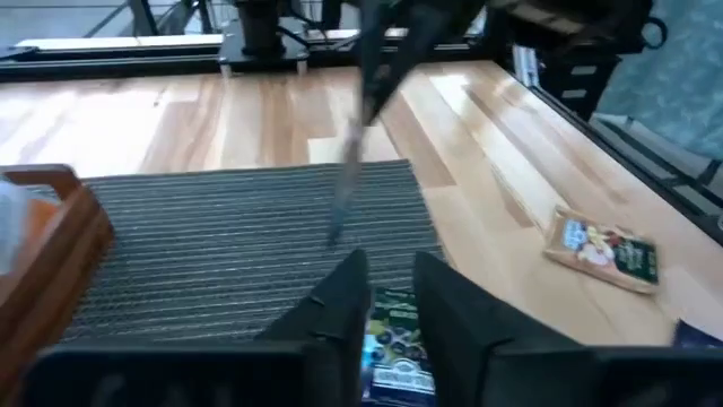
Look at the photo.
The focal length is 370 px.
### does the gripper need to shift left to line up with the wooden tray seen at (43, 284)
Yes.

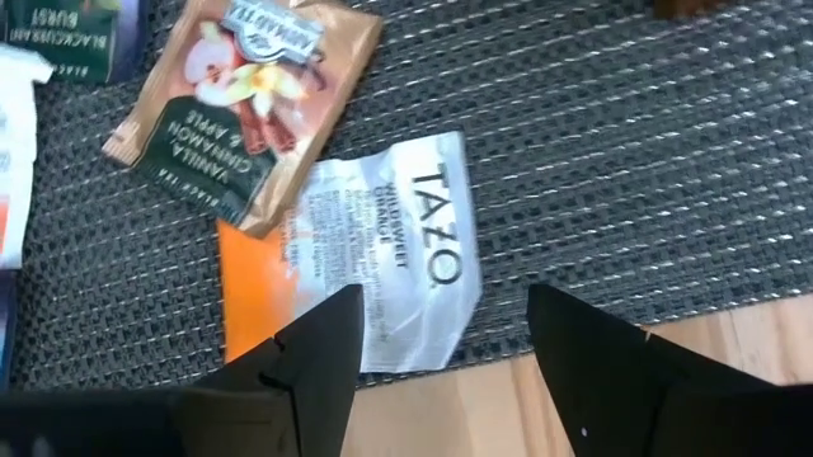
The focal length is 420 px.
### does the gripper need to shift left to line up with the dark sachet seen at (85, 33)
Yes.

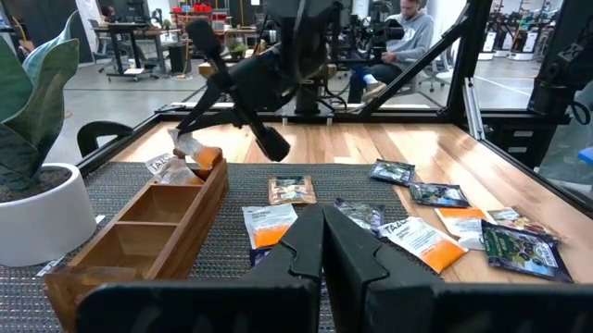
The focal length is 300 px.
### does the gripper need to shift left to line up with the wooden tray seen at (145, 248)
Yes.

